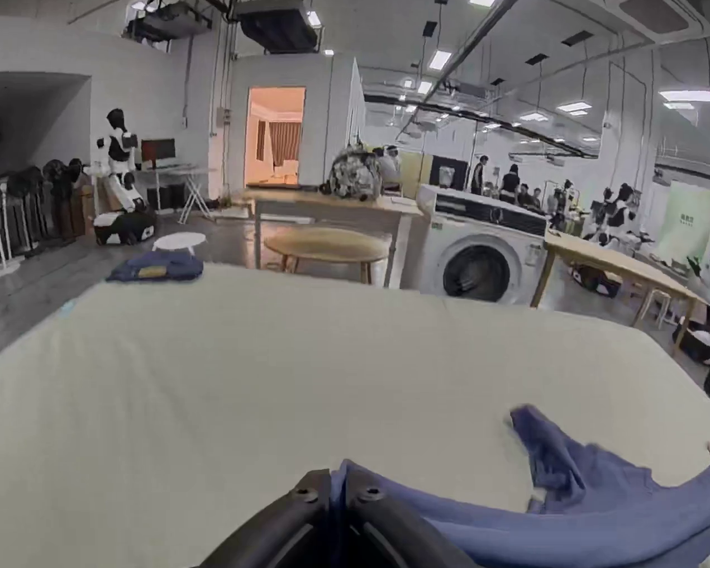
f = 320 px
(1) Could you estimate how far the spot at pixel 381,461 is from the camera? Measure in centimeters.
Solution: 37.6 centimeters
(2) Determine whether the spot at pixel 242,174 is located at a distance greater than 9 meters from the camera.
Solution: no
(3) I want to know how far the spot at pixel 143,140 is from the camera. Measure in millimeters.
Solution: 3964 millimeters
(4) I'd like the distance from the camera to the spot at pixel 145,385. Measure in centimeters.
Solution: 41.6 centimeters
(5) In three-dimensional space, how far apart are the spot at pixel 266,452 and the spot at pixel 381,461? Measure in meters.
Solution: 0.155 meters
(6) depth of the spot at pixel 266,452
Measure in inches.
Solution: 14.1 inches
